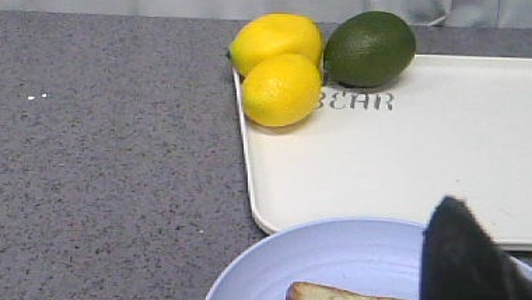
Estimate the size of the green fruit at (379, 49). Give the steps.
Real size ~ 7.8 cm
Edges: (325, 49), (415, 49)
Size in the image = 415 - 325 = 90 px
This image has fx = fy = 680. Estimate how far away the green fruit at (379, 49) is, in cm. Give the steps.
Distance from the camera = focal length * real size / size in the image = 680 * 7.8 / 90 = 58.9 cm
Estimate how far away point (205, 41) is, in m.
0.706
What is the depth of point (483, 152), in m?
0.560
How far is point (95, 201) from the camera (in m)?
0.482
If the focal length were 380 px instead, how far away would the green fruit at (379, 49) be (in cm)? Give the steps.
Distance from the camera = focal length * real size / size in the image = 380 * 7.8 / 90 = 32.9 cm
